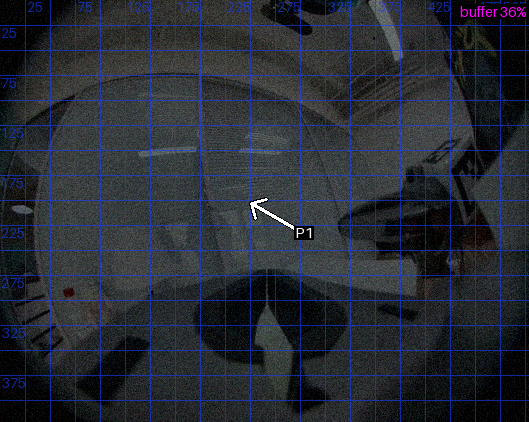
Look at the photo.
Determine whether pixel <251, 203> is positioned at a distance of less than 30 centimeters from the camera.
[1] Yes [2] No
[2]
